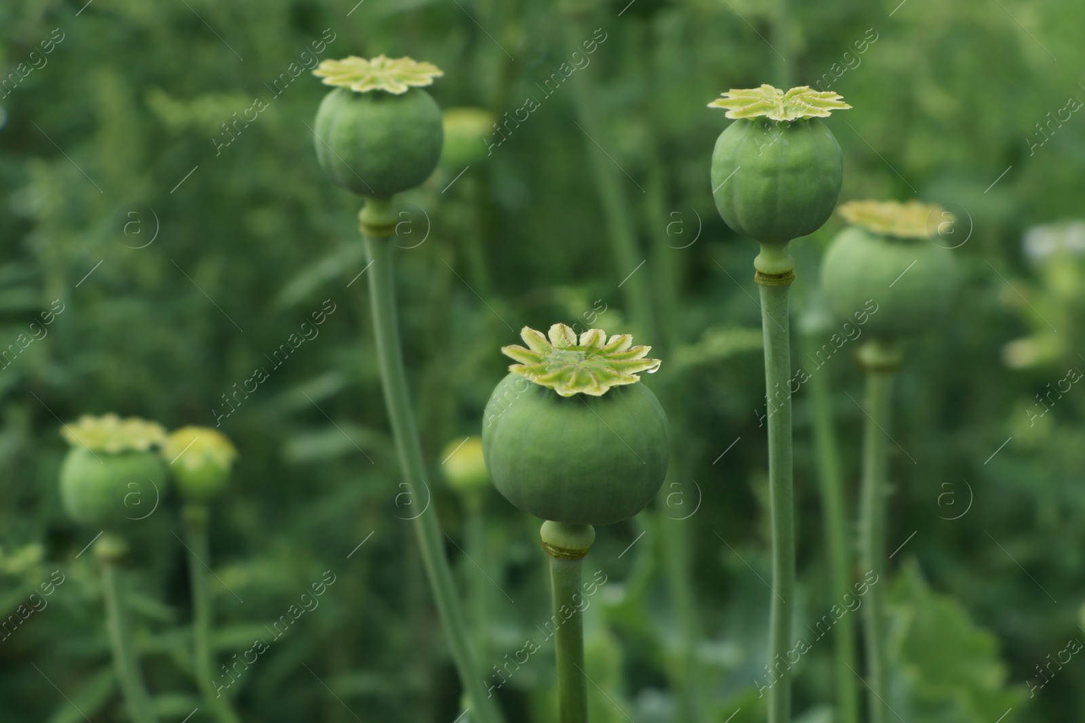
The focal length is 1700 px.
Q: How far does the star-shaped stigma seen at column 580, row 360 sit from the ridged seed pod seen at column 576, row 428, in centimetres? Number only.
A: 1.7
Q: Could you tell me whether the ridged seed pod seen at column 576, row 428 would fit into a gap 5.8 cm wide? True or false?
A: True
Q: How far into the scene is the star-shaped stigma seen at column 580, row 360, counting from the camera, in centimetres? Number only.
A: 39.0
